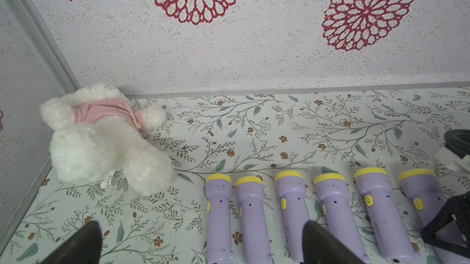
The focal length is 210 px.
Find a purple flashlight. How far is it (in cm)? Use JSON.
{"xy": [249, 185], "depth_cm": 34.0}
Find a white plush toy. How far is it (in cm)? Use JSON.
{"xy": [99, 144], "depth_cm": 27.8}
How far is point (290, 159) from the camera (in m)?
0.412
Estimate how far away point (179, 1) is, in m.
0.444
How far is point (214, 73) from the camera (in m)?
0.559
